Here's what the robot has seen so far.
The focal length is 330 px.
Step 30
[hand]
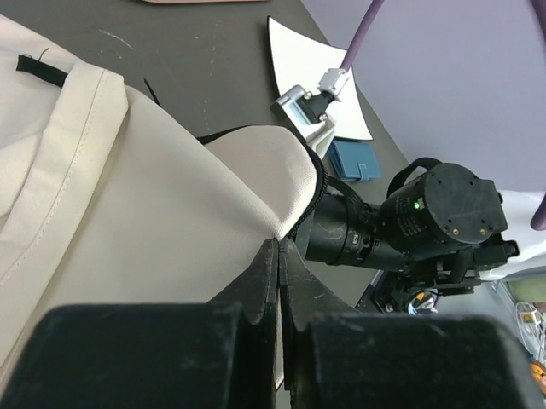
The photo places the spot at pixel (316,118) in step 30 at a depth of 9.9 inches.
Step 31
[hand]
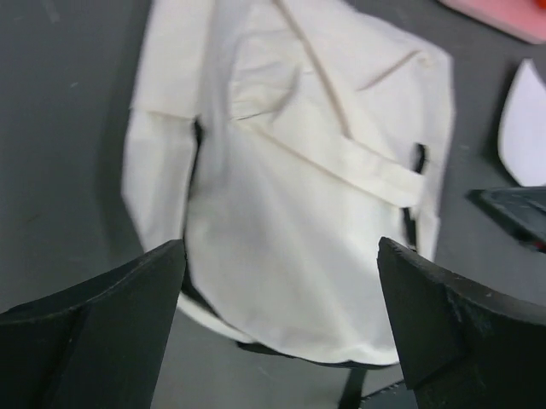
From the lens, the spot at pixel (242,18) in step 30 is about 22.6 inches away.
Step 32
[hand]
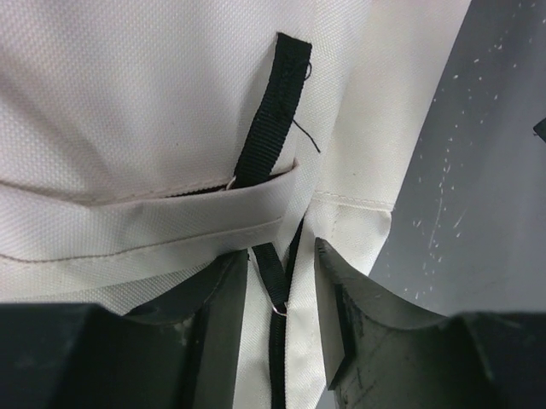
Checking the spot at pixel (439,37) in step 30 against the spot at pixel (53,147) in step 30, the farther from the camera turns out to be the spot at pixel (439,37) in step 30.
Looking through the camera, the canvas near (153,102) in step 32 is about 3.5 inches away.
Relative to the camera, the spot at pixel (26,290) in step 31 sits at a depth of 10.5 inches.
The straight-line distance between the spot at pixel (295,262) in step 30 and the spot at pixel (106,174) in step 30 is 7.6 inches.
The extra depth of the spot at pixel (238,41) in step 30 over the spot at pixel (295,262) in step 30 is 17.1 inches.
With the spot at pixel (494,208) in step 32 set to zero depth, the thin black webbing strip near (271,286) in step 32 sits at -4.1 inches.
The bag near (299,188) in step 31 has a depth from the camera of 11.8 inches.
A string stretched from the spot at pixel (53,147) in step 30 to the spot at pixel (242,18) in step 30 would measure 17.7 inches.
